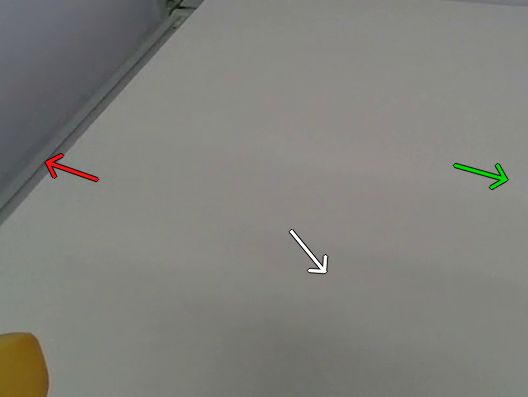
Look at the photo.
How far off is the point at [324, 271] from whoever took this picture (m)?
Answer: 0.275m
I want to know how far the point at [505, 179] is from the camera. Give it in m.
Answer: 0.302m
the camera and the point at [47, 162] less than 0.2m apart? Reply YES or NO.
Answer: NO
